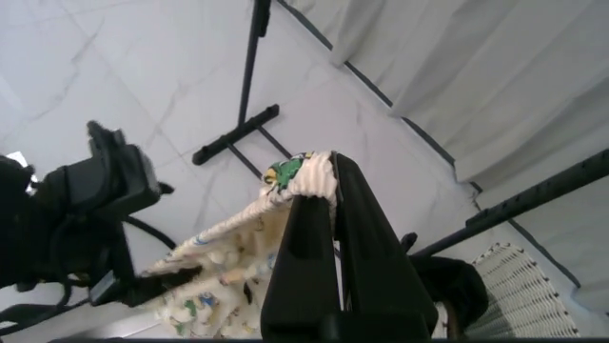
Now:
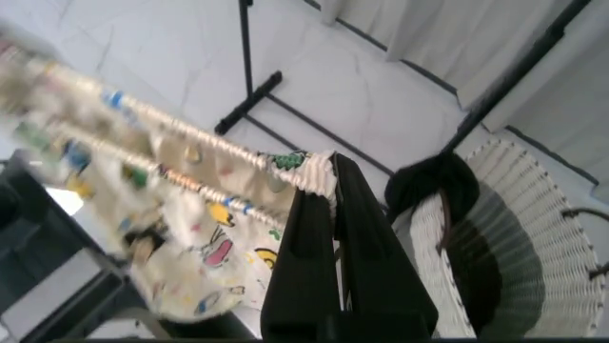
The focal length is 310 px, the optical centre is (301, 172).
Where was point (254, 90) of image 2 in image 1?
[246, 120]
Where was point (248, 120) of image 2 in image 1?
[233, 152]
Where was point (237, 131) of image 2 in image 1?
[218, 163]
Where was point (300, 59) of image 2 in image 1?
[301, 96]
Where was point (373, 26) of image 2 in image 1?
[382, 78]
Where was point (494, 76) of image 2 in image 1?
[496, 158]
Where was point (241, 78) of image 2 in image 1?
[234, 105]
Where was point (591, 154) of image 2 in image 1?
[578, 256]
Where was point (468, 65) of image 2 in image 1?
[471, 139]
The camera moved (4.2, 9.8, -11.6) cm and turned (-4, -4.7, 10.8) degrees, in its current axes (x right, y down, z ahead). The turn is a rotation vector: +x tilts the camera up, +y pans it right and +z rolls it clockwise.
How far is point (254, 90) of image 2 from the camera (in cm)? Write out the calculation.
Match in image 1: (246, 120)
Lens distortion: small
With the camera's turn undone = (246, 120) rotated by (4, 4.7, -10.8) degrees = (260, 107)
Shift in y = 107 - 90 = 17 px
Pixels from centre = 107 - 172 = -65 px
Depth = (focal length × move down - pixels from centre × move ahead) / shift = (310 × 9.8 - (-65) × (-11.6)) / 17 = (3038 - 754) / 17 = 2284 / 17 = 134.4 cm
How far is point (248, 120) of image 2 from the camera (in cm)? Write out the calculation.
Match in image 1: (233, 152)
Lens distortion: small
With the camera's turn undone = (233, 152) rotated by (4, 4.7, -10.8) degrees = (254, 141)
Shift in y = 141 - 120 = 21 px
Pixels from centre = 141 - 172 = -31 px
Depth = (focal length × move down - pixels from centre × move ahead) / shift = (310 × 9.8 - (-31) × (-11.6)) / 21 = (3038 - 359.6) / 21 = 2678.4 / 21 = 127.5 cm
